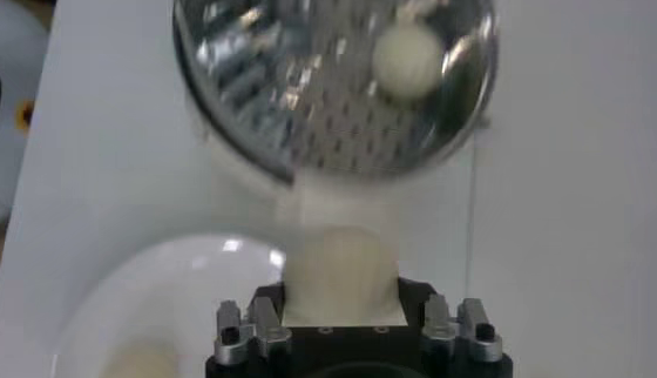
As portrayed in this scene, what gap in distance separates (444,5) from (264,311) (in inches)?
14.90

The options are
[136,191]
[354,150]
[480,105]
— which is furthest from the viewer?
[136,191]

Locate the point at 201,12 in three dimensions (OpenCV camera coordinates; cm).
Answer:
(-11.5, -15.8, 35.1)

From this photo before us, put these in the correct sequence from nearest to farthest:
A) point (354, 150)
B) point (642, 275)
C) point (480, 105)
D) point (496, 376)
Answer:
point (496, 376), point (480, 105), point (354, 150), point (642, 275)

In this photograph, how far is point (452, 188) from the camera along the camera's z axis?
600 millimetres

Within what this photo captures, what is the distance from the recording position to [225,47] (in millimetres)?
354

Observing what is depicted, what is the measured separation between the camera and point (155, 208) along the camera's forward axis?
0.453 m

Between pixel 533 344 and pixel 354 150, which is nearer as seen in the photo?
pixel 354 150

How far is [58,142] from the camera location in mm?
428

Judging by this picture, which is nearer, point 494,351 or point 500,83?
point 494,351

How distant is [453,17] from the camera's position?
1.352 ft

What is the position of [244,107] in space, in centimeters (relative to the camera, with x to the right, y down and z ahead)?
(-7.6, -7.4, 35.3)

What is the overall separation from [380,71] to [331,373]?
31.9cm

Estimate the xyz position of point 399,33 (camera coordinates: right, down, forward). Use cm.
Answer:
(7.0, -15.2, 38.4)

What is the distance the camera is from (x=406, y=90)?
39.5 cm

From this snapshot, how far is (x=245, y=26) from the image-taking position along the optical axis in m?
0.364

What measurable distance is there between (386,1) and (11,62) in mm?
898

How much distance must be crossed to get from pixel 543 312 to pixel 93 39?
0.738m

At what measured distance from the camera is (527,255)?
2.014ft

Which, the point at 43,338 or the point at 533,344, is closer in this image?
the point at 43,338

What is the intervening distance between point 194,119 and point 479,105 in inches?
12.99

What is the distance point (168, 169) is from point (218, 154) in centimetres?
6.3

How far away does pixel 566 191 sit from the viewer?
64.8 cm
